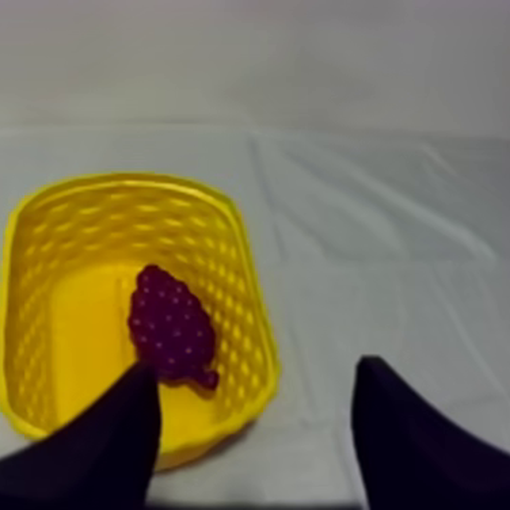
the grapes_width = 6.3 centimetres
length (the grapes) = 9.4 centimetres
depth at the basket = 40.7 centimetres
